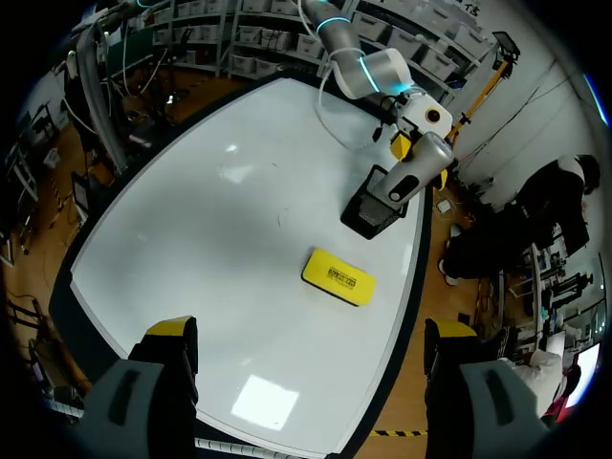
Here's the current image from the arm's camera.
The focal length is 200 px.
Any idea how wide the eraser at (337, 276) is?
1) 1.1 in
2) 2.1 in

2

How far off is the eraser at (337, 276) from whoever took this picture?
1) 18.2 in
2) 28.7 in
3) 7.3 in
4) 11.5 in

4

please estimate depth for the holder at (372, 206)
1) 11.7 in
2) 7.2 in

1

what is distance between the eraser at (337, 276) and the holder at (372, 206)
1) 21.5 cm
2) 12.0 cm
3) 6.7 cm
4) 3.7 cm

2

